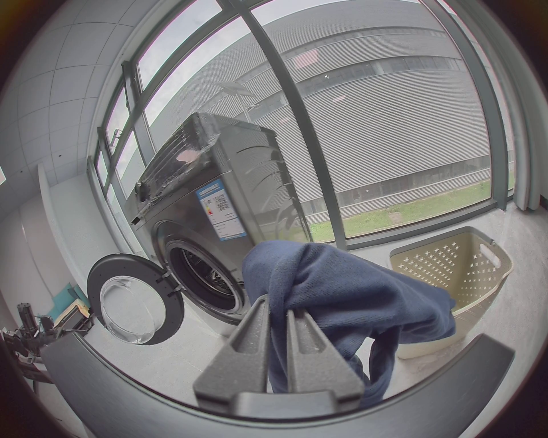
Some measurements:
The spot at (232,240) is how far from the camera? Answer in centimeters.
27.9
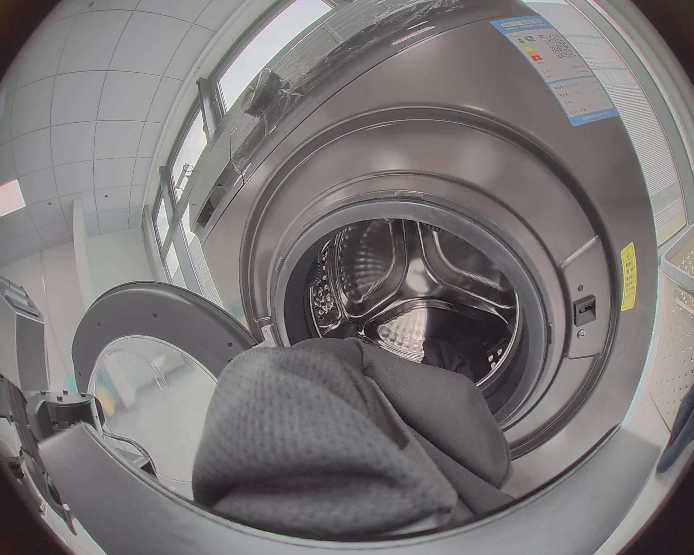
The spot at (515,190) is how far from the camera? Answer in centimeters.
10.4
